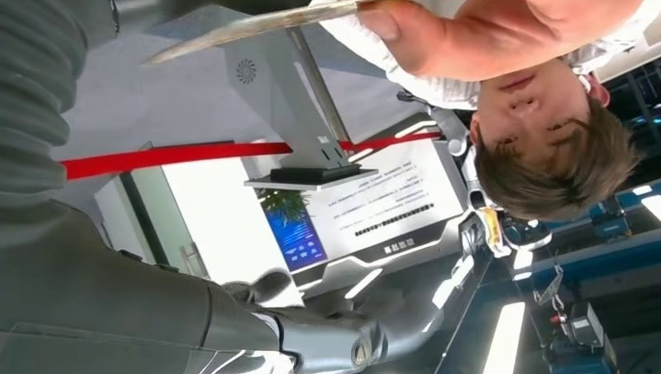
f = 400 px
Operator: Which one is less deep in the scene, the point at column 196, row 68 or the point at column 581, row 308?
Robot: point at column 581, row 308
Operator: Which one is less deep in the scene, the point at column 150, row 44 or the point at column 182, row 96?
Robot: point at column 150, row 44
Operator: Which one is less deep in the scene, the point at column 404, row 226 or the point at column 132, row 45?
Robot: point at column 132, row 45
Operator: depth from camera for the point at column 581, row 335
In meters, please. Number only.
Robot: 1.80
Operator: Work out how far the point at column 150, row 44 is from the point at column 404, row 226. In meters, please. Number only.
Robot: 4.48
